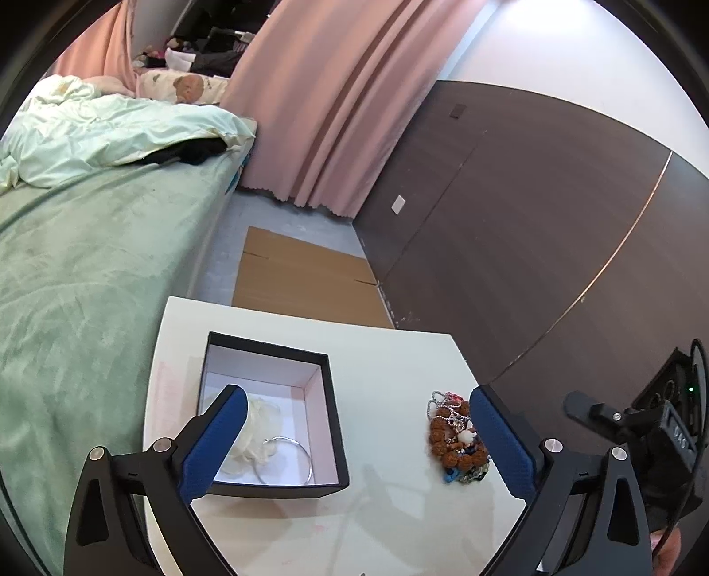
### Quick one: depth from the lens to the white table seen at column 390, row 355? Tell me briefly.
Approximately 36.4 cm.

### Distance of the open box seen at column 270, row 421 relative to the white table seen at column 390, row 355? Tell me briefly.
Straight line: 19.3 cm.

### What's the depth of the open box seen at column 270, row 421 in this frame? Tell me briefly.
About 21.8 cm.

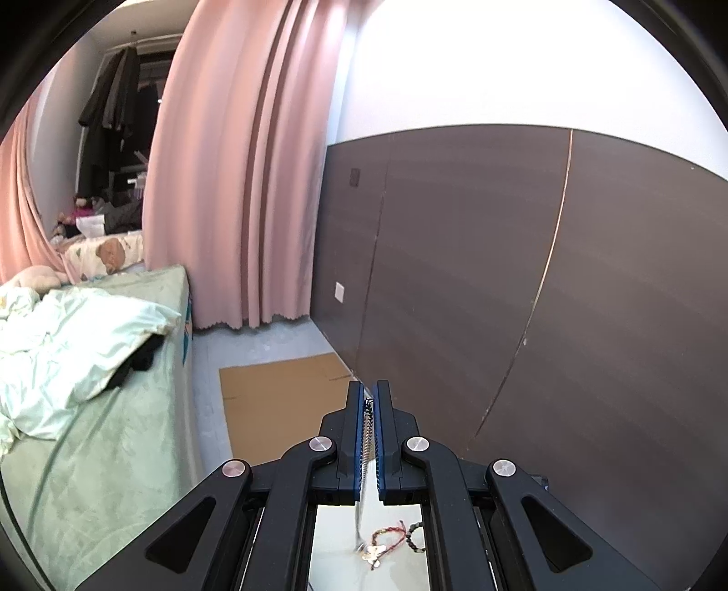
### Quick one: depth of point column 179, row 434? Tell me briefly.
Approximately 51.0 cm.

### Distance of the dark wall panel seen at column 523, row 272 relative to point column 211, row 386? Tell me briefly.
Straight line: 135.4 cm.

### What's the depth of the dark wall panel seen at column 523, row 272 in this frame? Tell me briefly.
About 61.1 cm.

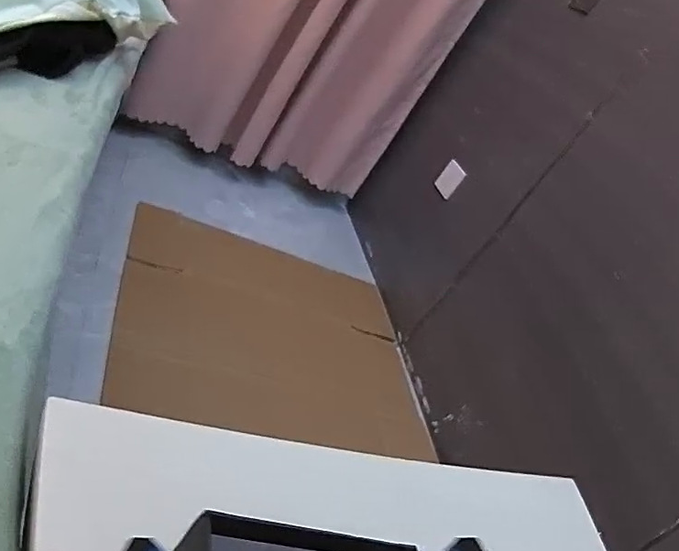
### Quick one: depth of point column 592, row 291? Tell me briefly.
Approximately 94.1 cm.

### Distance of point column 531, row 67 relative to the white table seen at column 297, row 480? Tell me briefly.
Straight line: 128.5 cm.

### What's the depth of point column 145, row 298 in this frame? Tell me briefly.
About 103.2 cm.

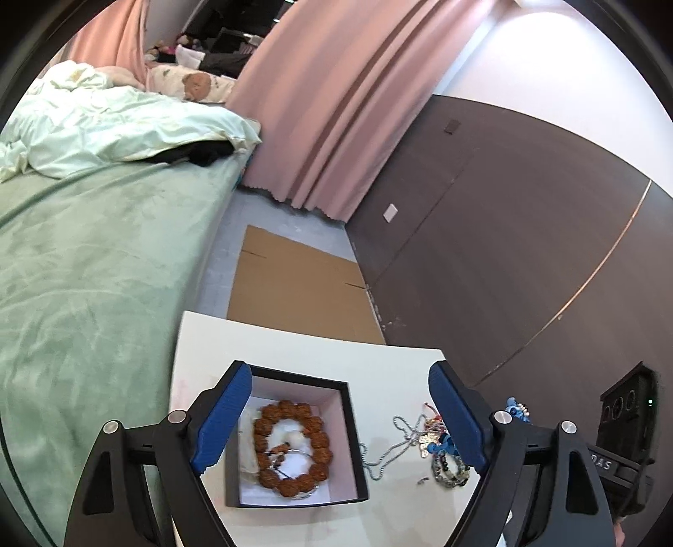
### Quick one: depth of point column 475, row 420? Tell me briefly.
Approximately 6.8 cm.

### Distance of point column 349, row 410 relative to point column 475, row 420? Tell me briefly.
Straight line: 16.7 cm.

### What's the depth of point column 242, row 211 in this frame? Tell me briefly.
About 131.8 cm.

